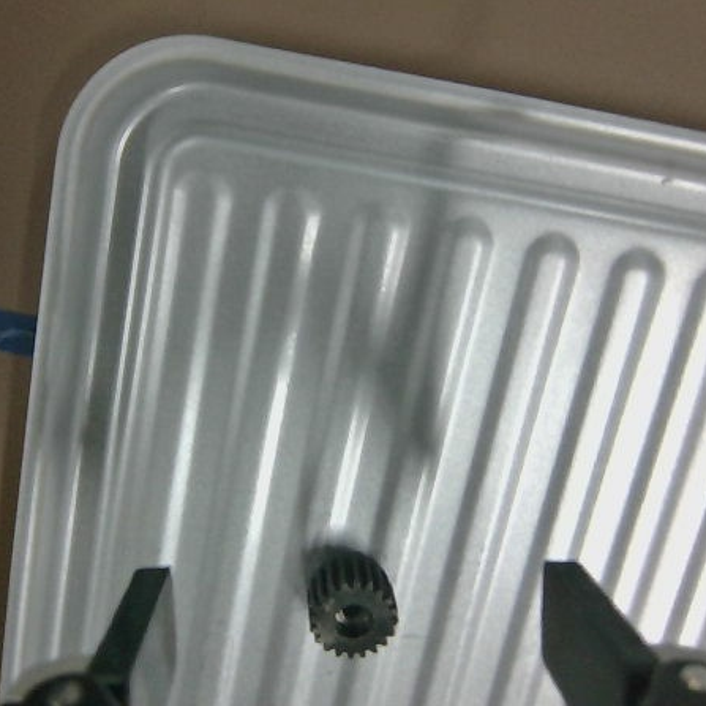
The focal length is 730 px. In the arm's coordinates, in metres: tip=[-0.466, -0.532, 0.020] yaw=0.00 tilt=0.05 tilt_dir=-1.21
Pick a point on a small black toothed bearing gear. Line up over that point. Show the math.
Small black toothed bearing gear: at (351, 596)
Where the gripper would land: (345, 542)
Error right in the picture ~ 0.000 m
Error up in the picture ~ -0.008 m
Picture right, in the arm's axes = (cos(yaw), sin(yaw)) = (cos(0.00), sin(0.00)) = (1.000, 0.000)
Picture up, in the arm's axes = (-sin(yaw), cos(yaw)) = (0.000, 1.000)
Move = error right * picture right + error up * picture up = 0.000 * (1.000, 0.000) + (-0.008) * (0.000, 1.000) = (0.000, -0.008) m
New position = tip + move = (-0.466, -0.532) + (0.000, -0.008) = (-0.466, -0.540) m
Distance to move = sqrt(0.000**2 + (-0.008)**2) = 0.008 m
Already lined up (within 0.02 m)? 0.008 < 0.02, so yes
